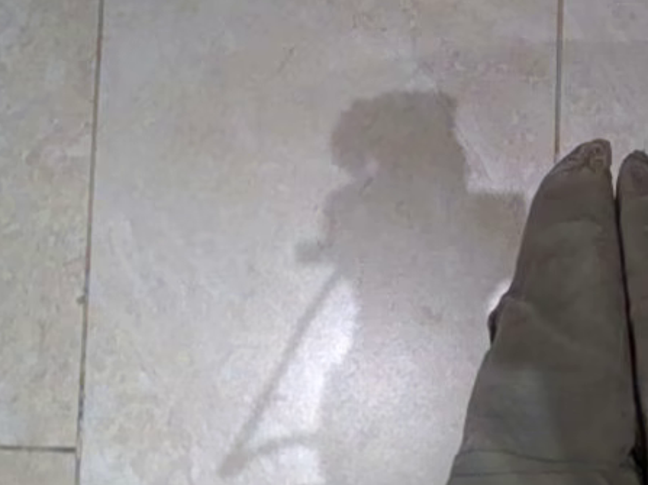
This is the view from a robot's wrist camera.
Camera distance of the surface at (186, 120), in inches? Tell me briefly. About 28.3 in.
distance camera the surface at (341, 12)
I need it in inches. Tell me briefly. Depth: 27.6 in.
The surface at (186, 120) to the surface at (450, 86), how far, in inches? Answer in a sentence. It comes to 7.5 in.
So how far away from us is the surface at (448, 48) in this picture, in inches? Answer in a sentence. The depth is 27.0 in.
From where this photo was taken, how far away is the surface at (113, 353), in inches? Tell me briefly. 28.5 in.
